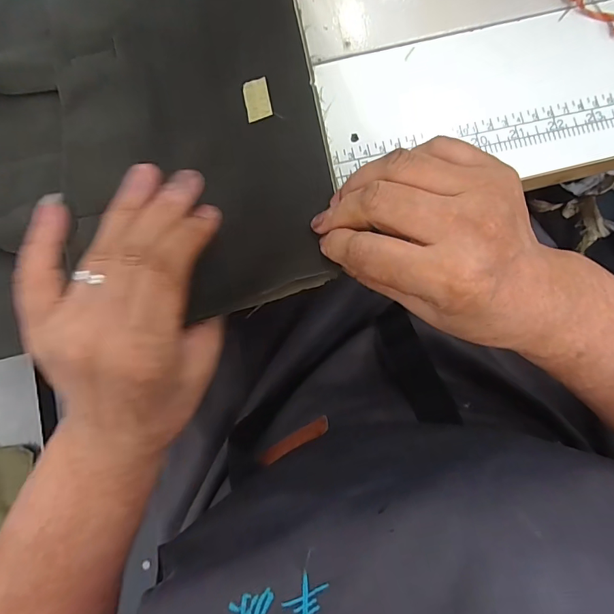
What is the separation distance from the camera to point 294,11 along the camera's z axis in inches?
10.15

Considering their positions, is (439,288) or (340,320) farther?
(340,320)

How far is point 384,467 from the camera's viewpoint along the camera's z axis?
0.854ft

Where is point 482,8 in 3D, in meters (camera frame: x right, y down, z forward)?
(0.119, -0.203, 0.252)

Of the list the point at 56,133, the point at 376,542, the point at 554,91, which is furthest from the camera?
the point at 56,133

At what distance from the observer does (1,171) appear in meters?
0.274

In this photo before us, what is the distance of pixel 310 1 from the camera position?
0.858ft

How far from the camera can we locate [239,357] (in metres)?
0.439

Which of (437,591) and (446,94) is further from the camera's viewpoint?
(446,94)

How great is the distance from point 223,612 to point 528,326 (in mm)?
177

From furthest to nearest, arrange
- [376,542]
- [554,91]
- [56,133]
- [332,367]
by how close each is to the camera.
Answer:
[332,367] → [56,133] → [554,91] → [376,542]

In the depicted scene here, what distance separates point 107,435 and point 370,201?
0.179 meters

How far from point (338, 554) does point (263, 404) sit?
23.0 centimetres

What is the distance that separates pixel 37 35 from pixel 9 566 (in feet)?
0.981

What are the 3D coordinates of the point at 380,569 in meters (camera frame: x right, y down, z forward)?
(0.032, 0.103, 0.188)

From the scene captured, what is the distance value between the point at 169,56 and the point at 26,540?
0.907 ft

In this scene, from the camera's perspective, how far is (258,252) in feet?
0.765

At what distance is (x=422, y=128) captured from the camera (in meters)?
0.249

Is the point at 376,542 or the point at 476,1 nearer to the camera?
the point at 376,542

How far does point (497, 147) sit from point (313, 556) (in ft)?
0.774

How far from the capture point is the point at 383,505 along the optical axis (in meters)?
0.212

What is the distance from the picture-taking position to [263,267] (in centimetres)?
23.0

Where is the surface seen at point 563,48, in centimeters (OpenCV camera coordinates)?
(16.6, -16.7, 23.8)
